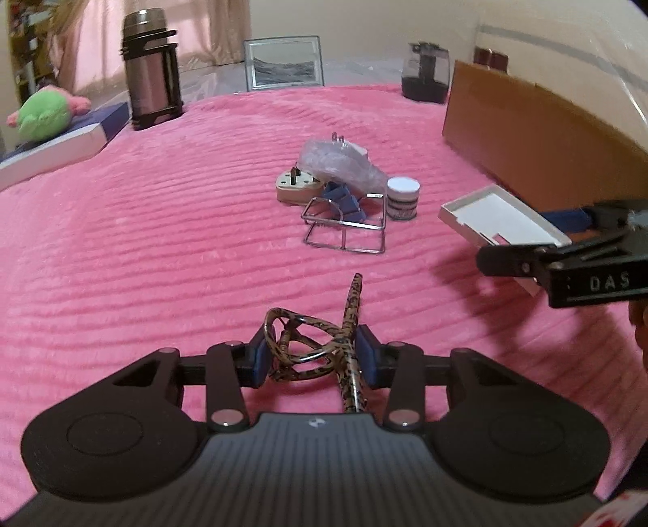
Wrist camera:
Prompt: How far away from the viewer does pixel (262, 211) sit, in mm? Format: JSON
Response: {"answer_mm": 290}

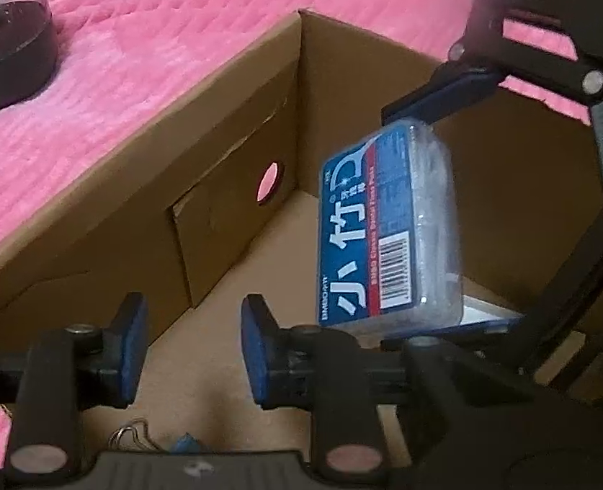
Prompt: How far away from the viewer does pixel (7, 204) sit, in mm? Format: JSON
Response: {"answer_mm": 335}

